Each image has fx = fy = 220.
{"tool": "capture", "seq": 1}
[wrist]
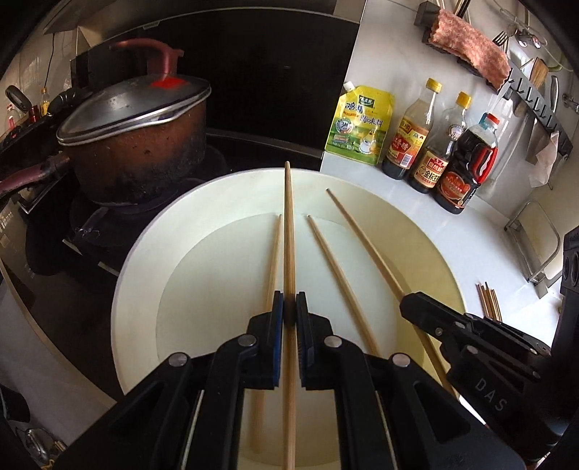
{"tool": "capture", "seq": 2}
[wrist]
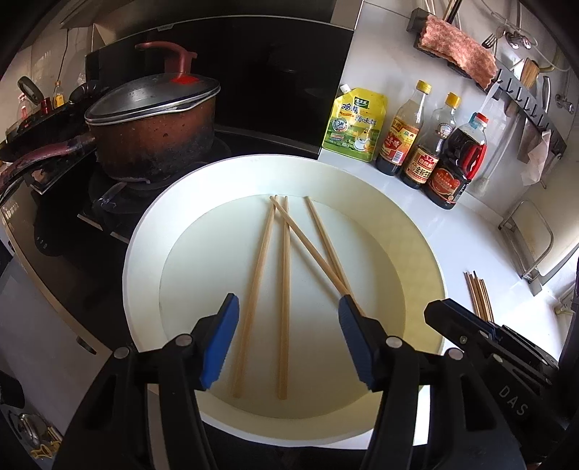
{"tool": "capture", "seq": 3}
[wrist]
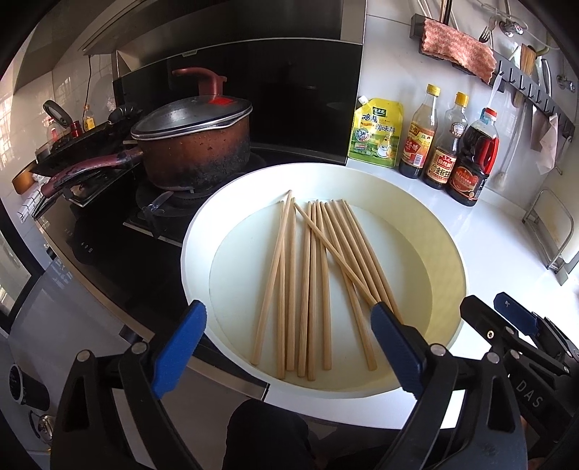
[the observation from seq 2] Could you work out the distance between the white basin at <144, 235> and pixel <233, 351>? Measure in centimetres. That's roughly 12.2 centimeters.
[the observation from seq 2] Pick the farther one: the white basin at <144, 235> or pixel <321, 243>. Probably pixel <321, 243>.
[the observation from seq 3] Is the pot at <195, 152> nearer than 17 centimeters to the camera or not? nope
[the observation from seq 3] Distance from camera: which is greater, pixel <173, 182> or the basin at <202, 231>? Pixel <173, 182> is further.
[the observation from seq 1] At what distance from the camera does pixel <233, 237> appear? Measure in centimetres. That's 22.6 centimeters.
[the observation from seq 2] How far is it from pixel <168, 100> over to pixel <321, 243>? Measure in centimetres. approx 23.5 centimeters
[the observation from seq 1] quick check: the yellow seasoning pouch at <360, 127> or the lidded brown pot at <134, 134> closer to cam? The nearer one is the lidded brown pot.
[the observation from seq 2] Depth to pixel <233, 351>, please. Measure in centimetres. I'd say 15.9 centimeters.
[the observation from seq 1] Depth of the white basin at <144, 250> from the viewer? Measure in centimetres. Depth: 14.5 centimeters.
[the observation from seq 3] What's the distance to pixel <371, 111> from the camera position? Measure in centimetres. 44.9 centimeters, roughly.
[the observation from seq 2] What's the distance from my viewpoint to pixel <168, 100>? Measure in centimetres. It's 16.7 centimeters away.
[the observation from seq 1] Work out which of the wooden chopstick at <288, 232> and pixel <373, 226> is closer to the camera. It looks like the wooden chopstick at <288, 232> is nearer.
